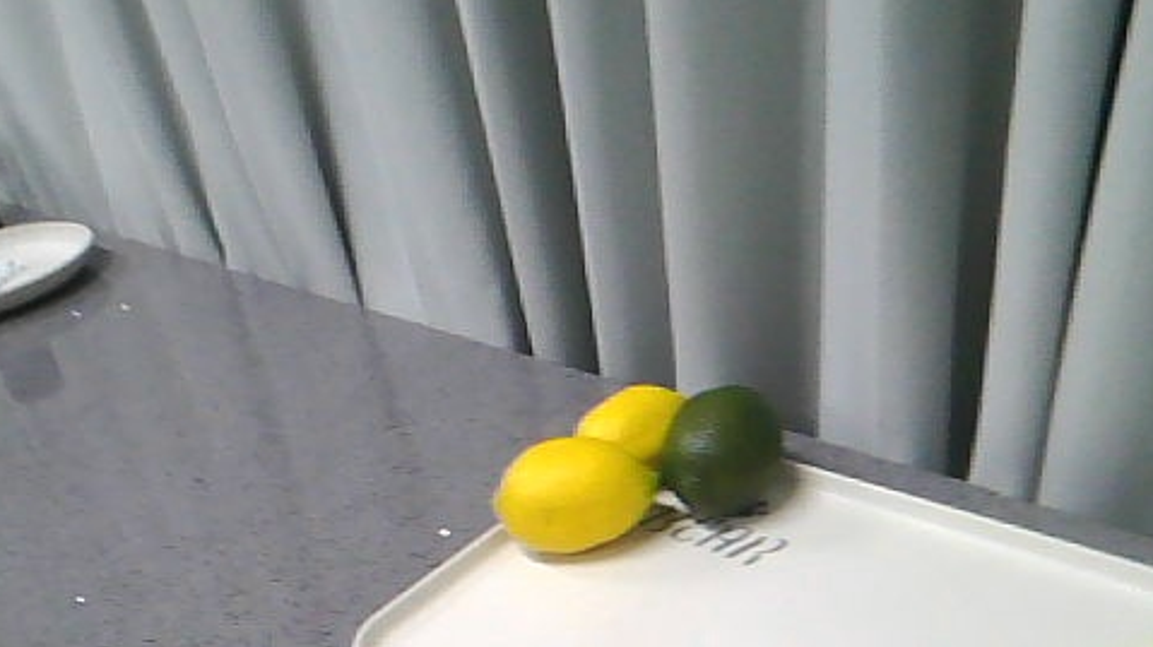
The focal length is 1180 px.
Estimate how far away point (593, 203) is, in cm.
77.3
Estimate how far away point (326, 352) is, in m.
0.95
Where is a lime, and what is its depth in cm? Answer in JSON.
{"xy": [723, 441], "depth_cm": 63.0}
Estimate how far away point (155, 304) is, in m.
1.10
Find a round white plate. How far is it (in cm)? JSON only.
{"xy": [49, 253], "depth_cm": 121.5}
